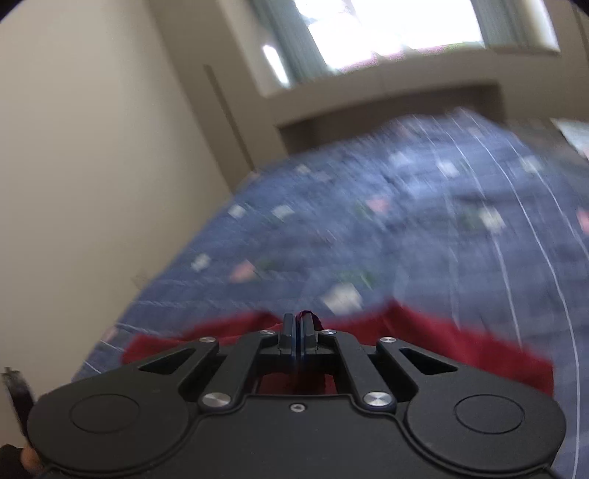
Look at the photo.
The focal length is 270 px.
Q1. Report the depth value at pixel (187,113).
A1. It's about 65.1in away.

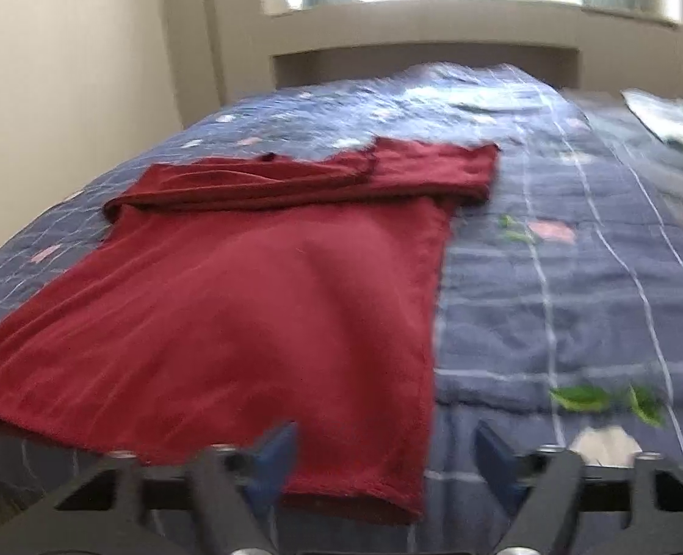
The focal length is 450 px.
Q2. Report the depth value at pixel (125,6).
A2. It's about 65.8in away.

